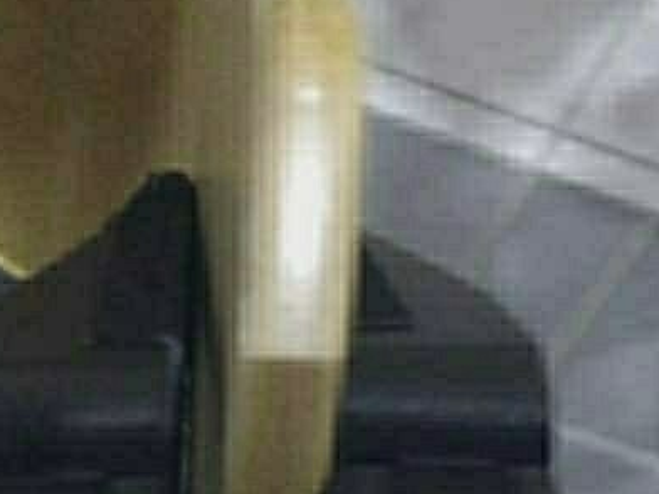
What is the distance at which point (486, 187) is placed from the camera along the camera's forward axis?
0.961 metres

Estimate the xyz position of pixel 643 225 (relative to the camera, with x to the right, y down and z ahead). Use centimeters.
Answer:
(27.9, -1.9, 97.3)

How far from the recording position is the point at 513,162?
94.3 cm

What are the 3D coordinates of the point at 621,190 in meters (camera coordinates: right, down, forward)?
(0.254, -0.049, 0.952)

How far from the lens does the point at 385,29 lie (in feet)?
2.872

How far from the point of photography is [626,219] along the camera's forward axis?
970 millimetres

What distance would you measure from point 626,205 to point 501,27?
0.209 metres

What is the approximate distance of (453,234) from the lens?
3.262ft

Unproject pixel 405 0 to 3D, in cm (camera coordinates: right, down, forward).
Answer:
(6.1, -19.6, 85.8)

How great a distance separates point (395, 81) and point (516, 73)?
0.327 ft

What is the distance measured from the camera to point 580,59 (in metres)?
0.878

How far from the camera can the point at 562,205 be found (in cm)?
96.7

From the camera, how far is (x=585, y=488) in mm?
1189

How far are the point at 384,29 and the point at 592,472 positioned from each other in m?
0.563

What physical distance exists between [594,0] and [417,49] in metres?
0.144

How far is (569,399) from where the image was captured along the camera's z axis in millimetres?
1115

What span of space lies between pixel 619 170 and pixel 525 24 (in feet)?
0.544

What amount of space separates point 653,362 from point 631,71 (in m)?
0.324
